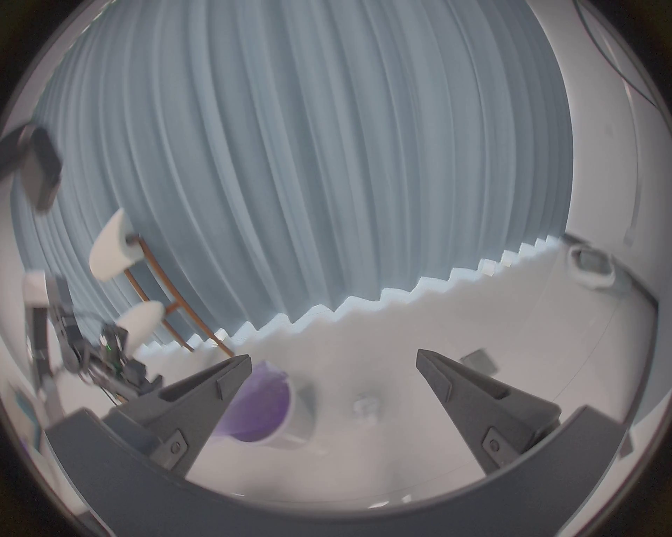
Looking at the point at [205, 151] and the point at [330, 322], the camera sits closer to the point at [205, 151].
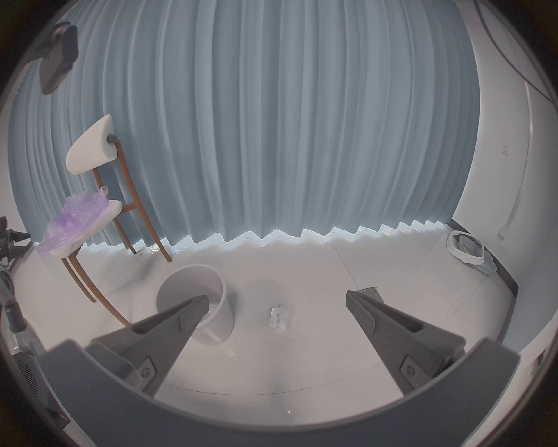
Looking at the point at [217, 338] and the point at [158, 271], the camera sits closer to the point at [217, 338].
